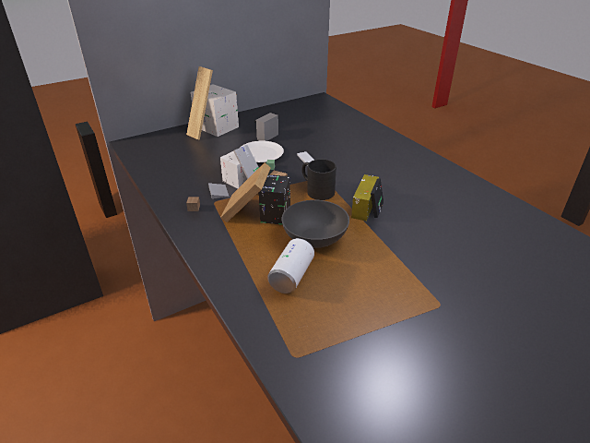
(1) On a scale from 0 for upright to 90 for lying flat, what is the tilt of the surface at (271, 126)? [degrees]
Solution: 0 degrees
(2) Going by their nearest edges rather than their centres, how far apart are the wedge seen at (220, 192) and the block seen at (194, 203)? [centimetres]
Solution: 4.2 cm
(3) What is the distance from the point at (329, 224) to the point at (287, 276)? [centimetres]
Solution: 26.8 cm
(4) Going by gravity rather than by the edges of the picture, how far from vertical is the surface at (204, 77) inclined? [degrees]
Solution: 22 degrees
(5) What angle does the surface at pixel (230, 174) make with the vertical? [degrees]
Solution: 0 degrees
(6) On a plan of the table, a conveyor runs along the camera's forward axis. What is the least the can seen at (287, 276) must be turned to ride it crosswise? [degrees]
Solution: 68 degrees
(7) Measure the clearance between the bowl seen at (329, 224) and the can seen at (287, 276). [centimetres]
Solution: 1.0 cm
